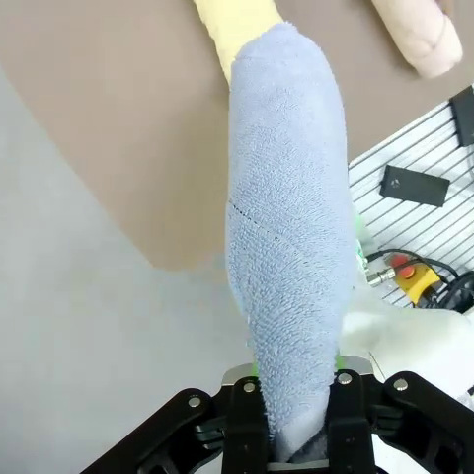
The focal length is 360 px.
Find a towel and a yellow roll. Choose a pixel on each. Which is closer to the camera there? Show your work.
Towel: at (291, 261), depth: about 12.9 cm
Yellow roll: at (234, 22), depth: about 33.5 cm
Comparison: 12.9 < 33.5
Closer: towel
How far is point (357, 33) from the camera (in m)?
0.408
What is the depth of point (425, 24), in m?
0.345
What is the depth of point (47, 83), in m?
0.384
